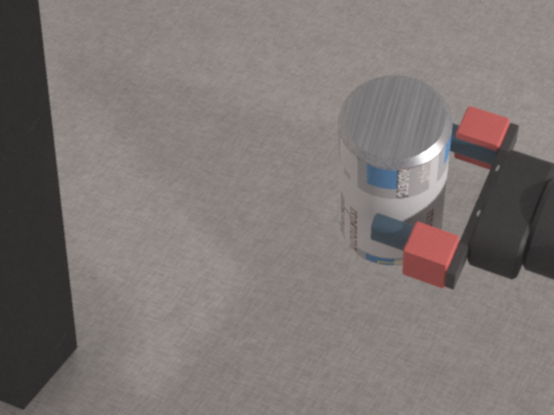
How much more distant from the viewpoint is pixel (130,187) than the can @ (391,160)? A rough figure will do. Tell me briefly.
The gap is 1.5 metres.
Estimate how far from the lens pixel (552,185) is. A rough figure will do. Tell me briefly.
It's roughly 0.8 metres from the lens.
I'd like the distance from the camera to pixel (338,64). A rough figure will do. Tell me briefly.
Looks like 2.6 metres.
Could you estimate how far pixel (517,223) is from the camera? A rough figure will do. Tell me briefly.
About 0.8 metres from the camera.
